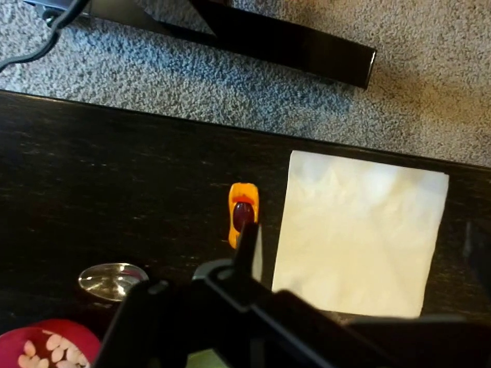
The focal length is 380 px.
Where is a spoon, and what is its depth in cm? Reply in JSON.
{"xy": [113, 281], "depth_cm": 39.4}
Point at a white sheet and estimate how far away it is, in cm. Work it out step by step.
Position in the image: (363, 229)
Edges: (281, 225), (434, 249)
Size in the image = √((434 − 281)² + (249 − 225)²) = 155 px
Actual size ≈ 16.5 cm
Depth = focal length × actual size / size in the image = 380 × 16.5 / 155 = 40.5 cm
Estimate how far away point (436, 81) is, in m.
0.775
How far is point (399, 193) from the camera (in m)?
0.399
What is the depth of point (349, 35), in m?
0.767
